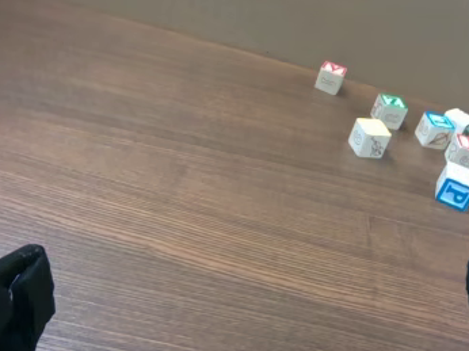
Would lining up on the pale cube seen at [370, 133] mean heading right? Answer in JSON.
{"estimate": true}
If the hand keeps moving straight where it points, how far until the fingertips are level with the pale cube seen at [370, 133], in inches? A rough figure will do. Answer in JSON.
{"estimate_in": 13}
